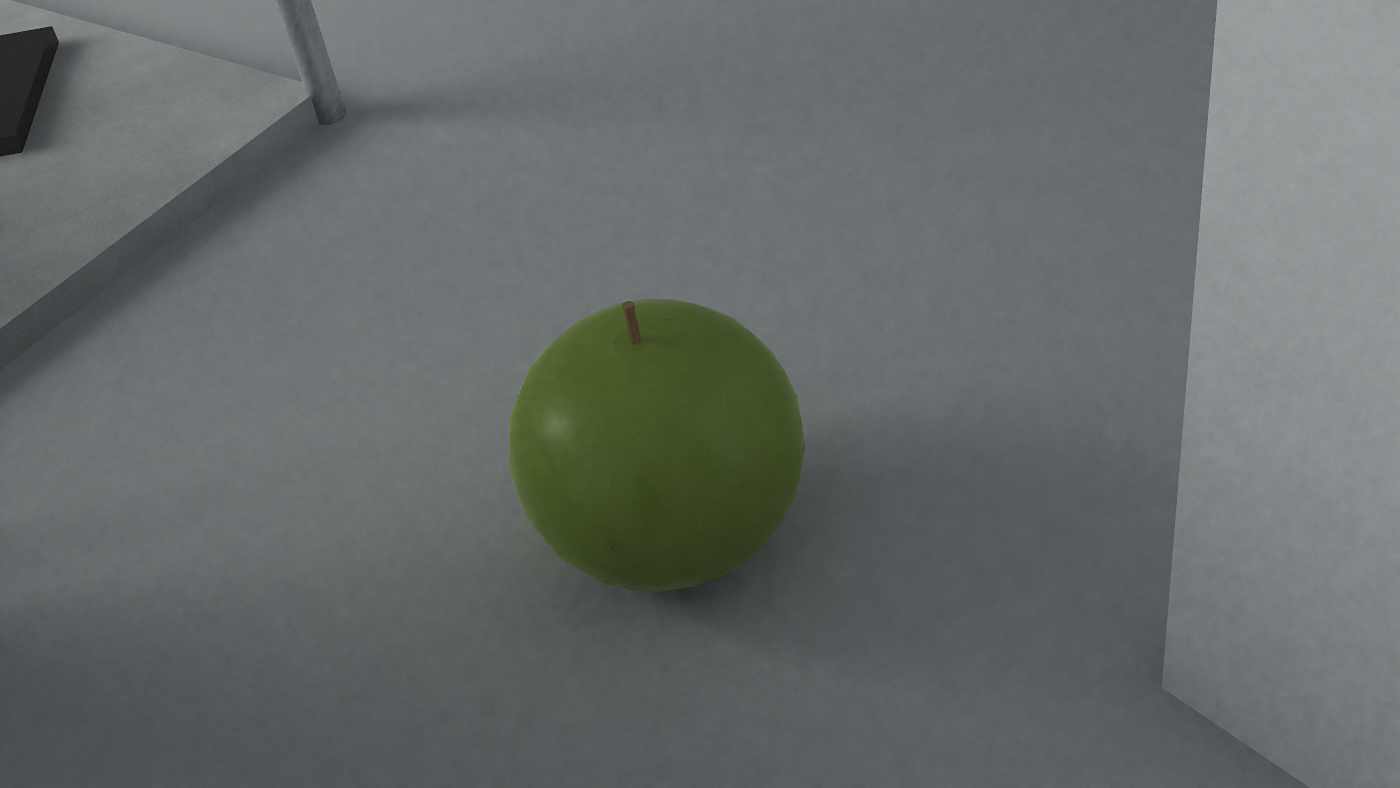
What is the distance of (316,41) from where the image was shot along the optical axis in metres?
0.55

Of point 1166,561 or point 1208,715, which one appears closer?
point 1208,715

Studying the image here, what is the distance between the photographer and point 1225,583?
12.71 inches

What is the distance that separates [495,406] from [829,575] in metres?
0.11

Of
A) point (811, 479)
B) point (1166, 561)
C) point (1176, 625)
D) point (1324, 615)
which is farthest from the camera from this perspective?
point (811, 479)

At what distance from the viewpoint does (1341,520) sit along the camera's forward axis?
0.947 ft

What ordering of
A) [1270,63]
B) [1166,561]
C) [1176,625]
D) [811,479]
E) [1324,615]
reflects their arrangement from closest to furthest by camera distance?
[1270,63], [1324,615], [1176,625], [1166,561], [811,479]

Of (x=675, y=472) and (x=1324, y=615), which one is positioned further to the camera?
(x=675, y=472)

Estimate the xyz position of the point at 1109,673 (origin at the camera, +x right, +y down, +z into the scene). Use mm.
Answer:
(87, 60, 363)

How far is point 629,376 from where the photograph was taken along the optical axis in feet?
1.19

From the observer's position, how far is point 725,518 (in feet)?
1.19

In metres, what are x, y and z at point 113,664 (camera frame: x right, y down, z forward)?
(-0.139, 0.064, 0.402)

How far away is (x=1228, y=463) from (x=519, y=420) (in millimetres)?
152

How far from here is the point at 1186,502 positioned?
12.56 inches

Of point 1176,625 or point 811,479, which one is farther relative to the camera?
point 811,479

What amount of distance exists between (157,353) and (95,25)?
19.2 centimetres

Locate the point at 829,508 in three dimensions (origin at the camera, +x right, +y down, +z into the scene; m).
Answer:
(0.031, 0.028, 0.409)

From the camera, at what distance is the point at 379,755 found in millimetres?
372

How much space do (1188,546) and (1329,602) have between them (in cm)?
3.1

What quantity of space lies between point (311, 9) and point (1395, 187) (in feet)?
1.27

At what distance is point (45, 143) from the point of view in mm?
564

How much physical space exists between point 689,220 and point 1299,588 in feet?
0.80

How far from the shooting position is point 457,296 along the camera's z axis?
49.1cm
